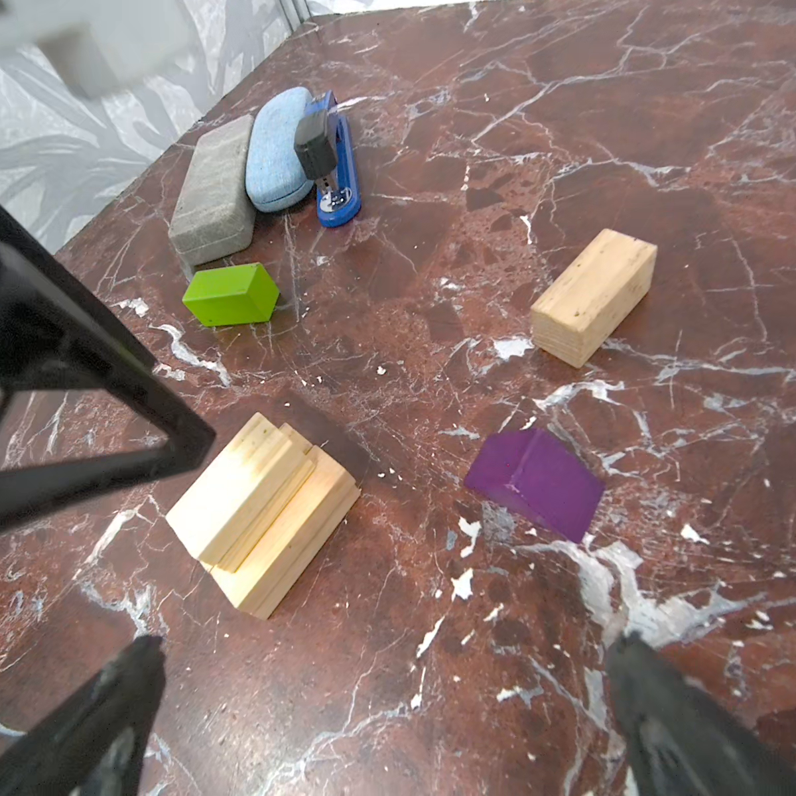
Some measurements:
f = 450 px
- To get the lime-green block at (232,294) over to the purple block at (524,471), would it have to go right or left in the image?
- right
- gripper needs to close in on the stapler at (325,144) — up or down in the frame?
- up
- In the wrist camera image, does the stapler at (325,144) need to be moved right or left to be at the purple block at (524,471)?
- right
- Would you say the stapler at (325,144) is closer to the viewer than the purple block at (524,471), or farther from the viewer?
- farther
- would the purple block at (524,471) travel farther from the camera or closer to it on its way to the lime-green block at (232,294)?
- farther
